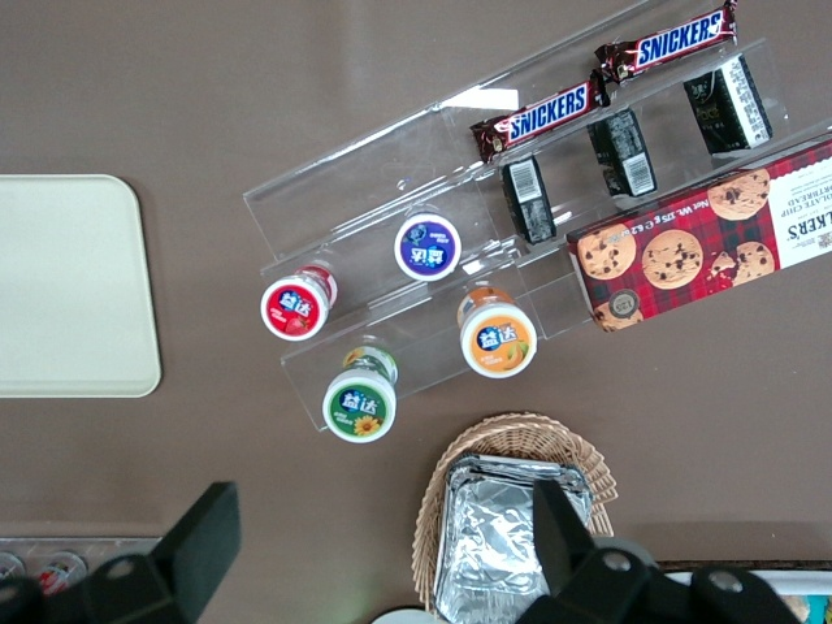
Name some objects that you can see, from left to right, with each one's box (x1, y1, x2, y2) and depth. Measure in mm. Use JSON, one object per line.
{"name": "clear acrylic display rack", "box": [244, 0, 790, 429], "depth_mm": 556}
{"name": "small white round container", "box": [260, 265, 338, 342], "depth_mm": 415}
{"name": "small white round container", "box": [322, 346, 398, 443], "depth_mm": 396}
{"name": "small white round container", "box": [394, 212, 462, 282], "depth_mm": 395}
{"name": "woven wicker basket", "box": [412, 413, 618, 611], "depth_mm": 597}
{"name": "silver foil package", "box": [434, 455, 593, 624], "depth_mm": 552}
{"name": "small white round container", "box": [458, 287, 537, 378], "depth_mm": 379}
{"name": "Snickers chocolate bar", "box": [471, 70, 610, 164], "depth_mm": 469}
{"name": "Snickers chocolate bar", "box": [502, 157, 556, 244], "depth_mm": 445}
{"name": "Snickers chocolate bar", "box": [588, 109, 656, 196], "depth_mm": 430}

